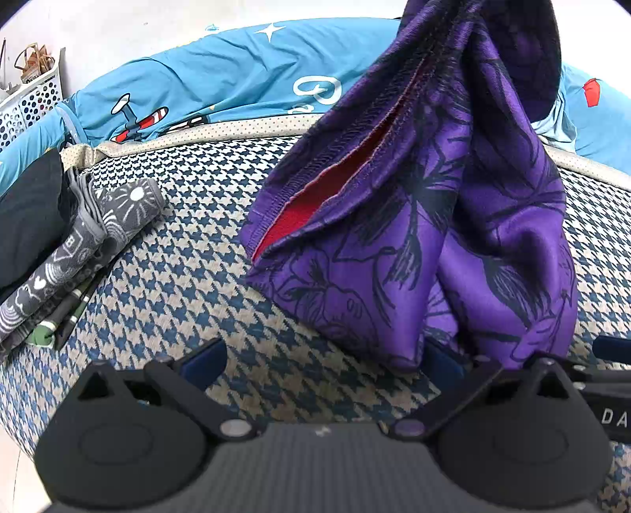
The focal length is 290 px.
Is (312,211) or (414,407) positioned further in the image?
(414,407)

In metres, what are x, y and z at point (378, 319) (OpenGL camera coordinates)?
(0.026, -0.022, -0.132)

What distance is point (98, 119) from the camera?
432 millimetres

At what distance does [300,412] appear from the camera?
17.6 centimetres

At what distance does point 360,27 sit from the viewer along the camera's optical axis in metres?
0.317

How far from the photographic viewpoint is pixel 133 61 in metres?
0.382

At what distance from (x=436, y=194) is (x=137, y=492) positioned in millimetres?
140

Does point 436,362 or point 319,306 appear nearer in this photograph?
point 436,362

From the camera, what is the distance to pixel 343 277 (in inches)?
5.93

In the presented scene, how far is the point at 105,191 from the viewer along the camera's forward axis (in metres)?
0.258

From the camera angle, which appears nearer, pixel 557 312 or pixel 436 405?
pixel 436 405

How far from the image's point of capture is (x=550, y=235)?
11.3 cm

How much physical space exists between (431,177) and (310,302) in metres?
0.102

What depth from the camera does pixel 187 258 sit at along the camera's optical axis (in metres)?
0.269

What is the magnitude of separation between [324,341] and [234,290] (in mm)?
90

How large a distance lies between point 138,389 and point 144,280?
0.709 feet

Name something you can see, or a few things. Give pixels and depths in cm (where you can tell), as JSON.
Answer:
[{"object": "purple garment", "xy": [454, 221]}, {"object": "white perforated basket", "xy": [32, 99]}, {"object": "blue cartoon-print quilt", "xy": [221, 79], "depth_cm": 38.0}, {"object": "dark cushion", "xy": [28, 221]}]

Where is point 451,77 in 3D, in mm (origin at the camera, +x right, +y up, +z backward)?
(55, 83, -96)
